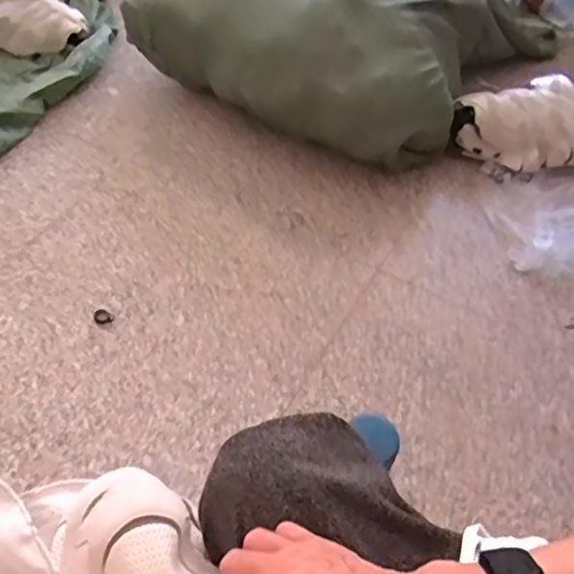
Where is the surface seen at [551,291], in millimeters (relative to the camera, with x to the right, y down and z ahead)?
(481, 8, 1120)

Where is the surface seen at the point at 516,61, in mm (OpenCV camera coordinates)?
(588, -579, 1567)

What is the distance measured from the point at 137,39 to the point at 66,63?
0.677ft

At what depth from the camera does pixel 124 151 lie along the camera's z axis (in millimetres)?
1321

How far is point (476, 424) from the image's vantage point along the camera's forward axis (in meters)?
0.95

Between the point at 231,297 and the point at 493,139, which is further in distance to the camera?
the point at 493,139

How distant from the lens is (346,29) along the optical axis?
1081 millimetres

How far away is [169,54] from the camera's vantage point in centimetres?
132.9

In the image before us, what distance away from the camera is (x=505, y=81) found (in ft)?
5.17

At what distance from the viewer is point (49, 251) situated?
1135 mm

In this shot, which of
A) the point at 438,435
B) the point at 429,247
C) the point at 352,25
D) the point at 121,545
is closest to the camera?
the point at 121,545

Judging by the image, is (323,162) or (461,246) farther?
(323,162)

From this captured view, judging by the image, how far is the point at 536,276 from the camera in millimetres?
1133

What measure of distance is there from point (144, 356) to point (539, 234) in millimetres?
758

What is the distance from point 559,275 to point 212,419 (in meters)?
0.68

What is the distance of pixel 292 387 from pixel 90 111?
2.797ft

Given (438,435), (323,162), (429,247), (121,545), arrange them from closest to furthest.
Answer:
(121,545) < (438,435) < (429,247) < (323,162)

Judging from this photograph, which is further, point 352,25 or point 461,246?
point 461,246

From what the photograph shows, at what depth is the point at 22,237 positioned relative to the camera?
1.16 meters

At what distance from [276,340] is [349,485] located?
61.1cm

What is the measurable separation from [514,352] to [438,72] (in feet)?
1.72

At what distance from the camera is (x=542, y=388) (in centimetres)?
99.1

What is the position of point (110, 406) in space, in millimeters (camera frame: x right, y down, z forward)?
(-270, 182, 948)
